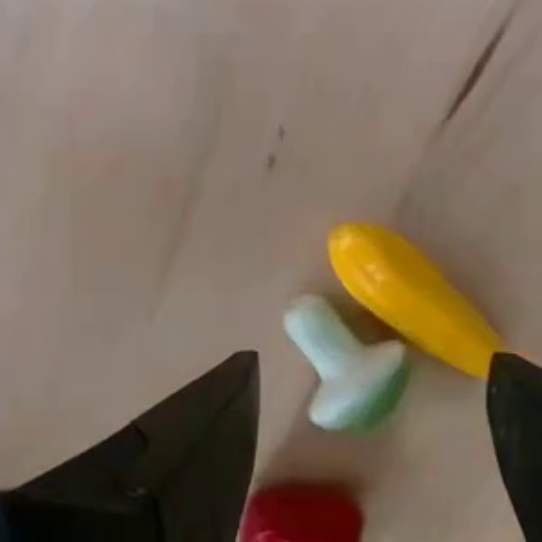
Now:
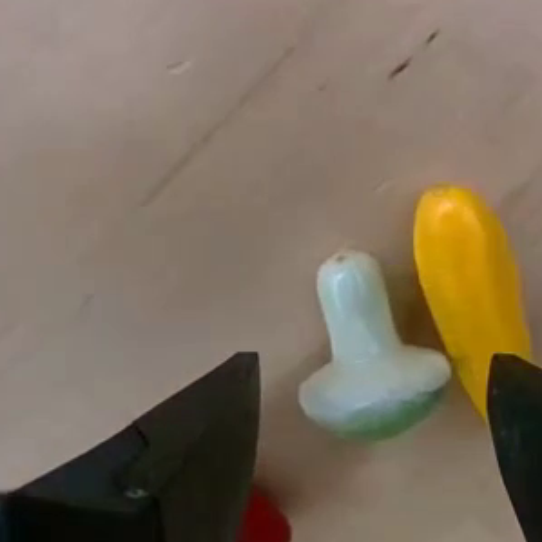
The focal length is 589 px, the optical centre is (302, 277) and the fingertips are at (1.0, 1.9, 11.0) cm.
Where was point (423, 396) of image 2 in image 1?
[388, 379]
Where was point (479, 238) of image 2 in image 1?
[376, 253]
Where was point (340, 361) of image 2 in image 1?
[327, 379]
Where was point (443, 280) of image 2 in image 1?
[366, 292]
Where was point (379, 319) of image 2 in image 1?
[341, 337]
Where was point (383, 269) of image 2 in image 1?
[326, 297]
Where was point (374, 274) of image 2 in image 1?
[321, 306]
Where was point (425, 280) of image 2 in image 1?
[357, 295]
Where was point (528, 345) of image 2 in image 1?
[472, 311]
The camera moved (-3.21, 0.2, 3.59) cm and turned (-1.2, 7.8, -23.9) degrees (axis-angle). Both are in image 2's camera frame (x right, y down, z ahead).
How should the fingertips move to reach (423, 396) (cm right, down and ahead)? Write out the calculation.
Same point in image 1: (388, 379)
Lens distortion: small
Without the rotation = (388, 379) rotated by (1.2, -7.8, 23.9) degrees = (264, 376)
Parallax in x = 264 - 423 = -159 px
Pixels from centre = 264 - 302 = -38 px
Depth = (focal length * move right - pixels from centre * move ahead) / parallax = (589 * (-3.21) - (-38) * 3.59) / (-159) = (-1890.69 - (-136.42)) / (-159) = -1754.27 / (-159) = 11.0 cm
Right of the camera = (x - centre x) * depth / focal length = (423 - 302) * 11.0 / 589 = 2.3 cm
Down from the camera = (y - centre y) * depth / focal length = (396 - 277) * 11.0 / 589 = 2.2 cm
Offset = (right, down, depth) - fingertips = (2.3, 2.2, 11.0) - (1.0, 1.9, 11.0) = (1.3, 0.3, 0.0) cm
If I closed now, would that point be between the fingertips? yes
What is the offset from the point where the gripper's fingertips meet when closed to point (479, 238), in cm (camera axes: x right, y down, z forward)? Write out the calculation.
Same point in image 1: (376, 253)
Lens distortion: small
Without the rotation = (376, 253) rotated by (1.2, -7.8, 23.9) degrees = (304, 257)
Parallax in x = 304 - 479 = -175 px
Pixels from centre = 304 - 302 = 2 px
Depth = (focal length * move right - pixels from centre * move ahead) / parallax = (589 * (-3.21) - 2 * 3.59) / (-175) = (-1890.69 - 7.18) / (-175) = -1897.87 / (-175) = 10.8 cm
Right of the camera = (x - centre x) * depth / focal length = (479 - 302) * 10.8 / 589 = 3.2 cm
Down from the camera = (y - centre y) * depth / focal length = (238 - 277) * 10.8 / 589 = -0.7 cm
Offset = (right, down, depth) - fingertips = (3.2, -0.7, 10.8) - (1.0, 1.9, 11.0) = (2.2, -2.6, -0.2) cm
If I closed now, would that point be between the fingertips? no
